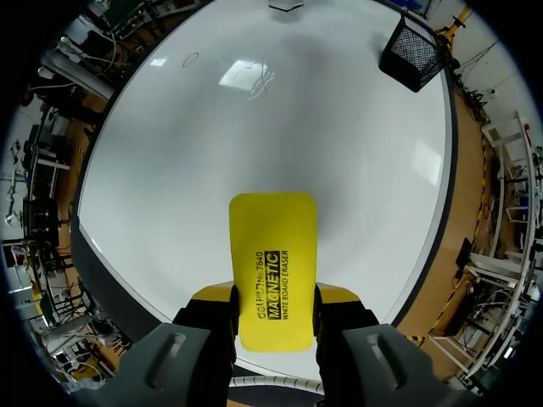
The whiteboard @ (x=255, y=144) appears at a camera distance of 18 cm.
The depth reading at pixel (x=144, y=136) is 19 cm.
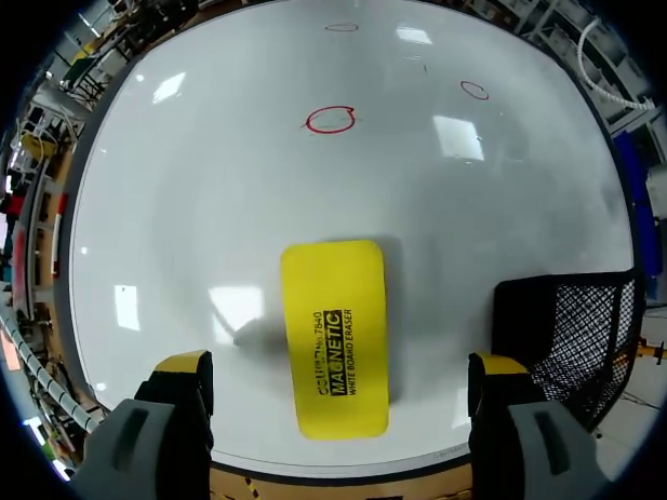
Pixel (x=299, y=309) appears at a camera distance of 11 cm.
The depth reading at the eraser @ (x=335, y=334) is 10 cm.
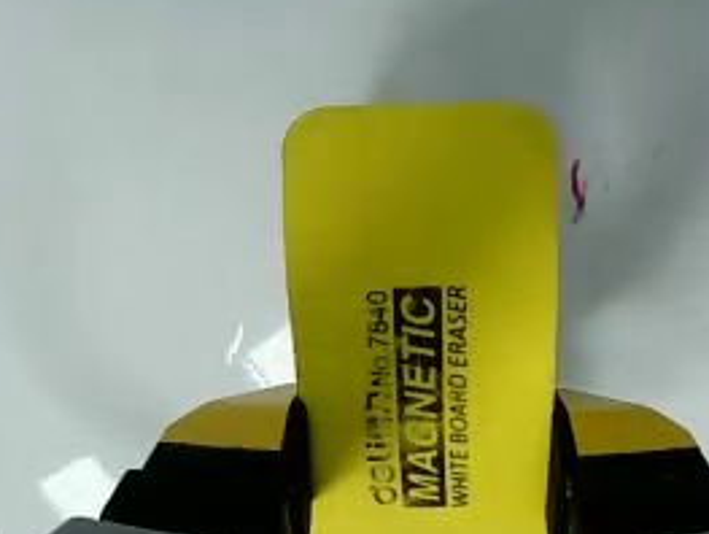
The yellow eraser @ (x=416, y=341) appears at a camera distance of 9 cm.
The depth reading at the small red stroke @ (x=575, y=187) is 14 cm.
